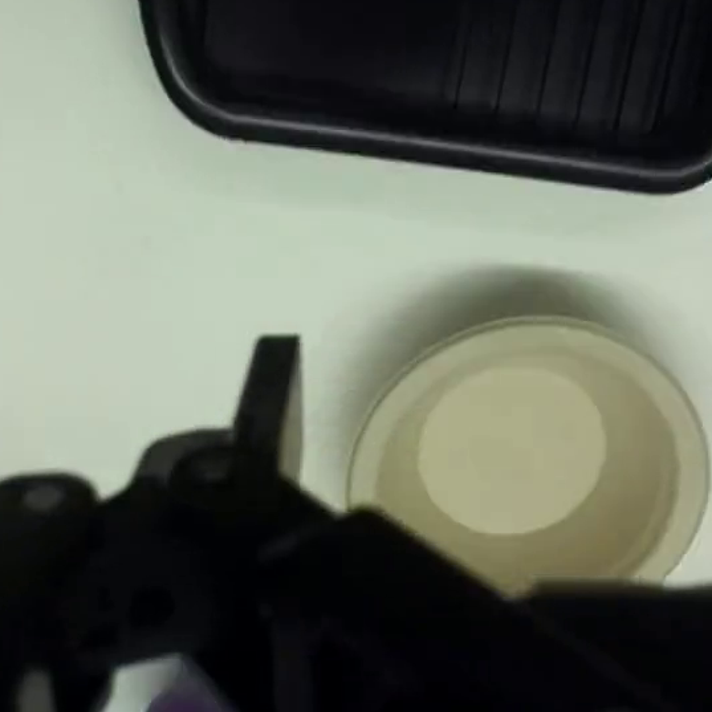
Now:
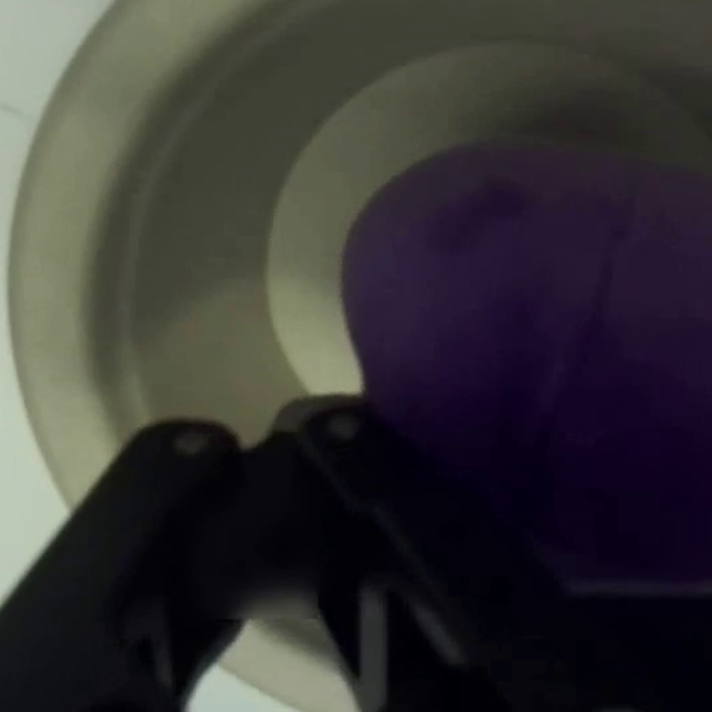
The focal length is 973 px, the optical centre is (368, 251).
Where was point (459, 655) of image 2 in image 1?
on the gripper
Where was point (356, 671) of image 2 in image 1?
on the gripper
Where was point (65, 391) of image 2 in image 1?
hidden
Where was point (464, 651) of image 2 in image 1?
on the gripper
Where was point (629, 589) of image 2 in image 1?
on the gripper
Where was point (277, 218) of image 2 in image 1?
[423, 445]
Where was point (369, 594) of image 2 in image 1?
on the gripper
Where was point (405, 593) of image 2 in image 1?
on the gripper
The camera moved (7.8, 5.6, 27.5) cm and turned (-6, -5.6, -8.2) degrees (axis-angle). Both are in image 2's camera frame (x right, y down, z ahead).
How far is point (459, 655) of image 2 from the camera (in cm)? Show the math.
In image 1: it moves with the camera, so can't triangulate
Depth by eye ≈ 8.1 cm
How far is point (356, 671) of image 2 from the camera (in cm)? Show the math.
In image 1: it moves with the camera, so can't triangulate
Depth by eye ≈ 10.9 cm
